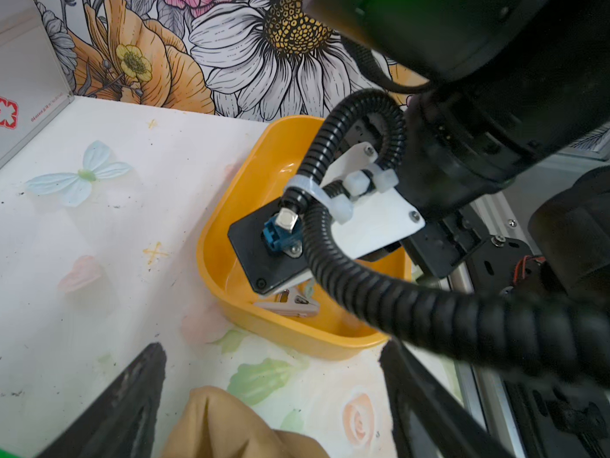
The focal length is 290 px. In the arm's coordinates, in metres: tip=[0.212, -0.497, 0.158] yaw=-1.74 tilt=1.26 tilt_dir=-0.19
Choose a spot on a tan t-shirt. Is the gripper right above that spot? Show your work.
Tan t-shirt: pixel (230, 430)
Going straight down, the gripper lands at: (265, 439)
Offset right in the picture: about -0.015 m
Offset up in the picture: about -0.013 m (measured in the arm's xy plane; from this camera angle, the point appears above the landing spot)
Picture right, in the arm's axes = (cos(yaw), sin(yaw)) = (cos(-1.74), sin(-1.74)) = (-0.168, -0.986)
Picture up, in the arm's axes = (-sin(yaw), cos(yaw)) = (0.986, -0.168)
Move = offset right * picture right + offset up * picture up = -0.015 * (-0.168, -0.986) + (-0.013) * (0.986, -0.168) = (-0.010, 0.017) m
New position = tip + move = (0.212, -0.497) + (-0.010, 0.017) = (0.202, -0.480) m
Distance to move = sqrt((-0.010)^2 + 0.017^2) = 0.01972 m
Lined up (within 0.02 m)? 0.01972 < 0.02, so yes
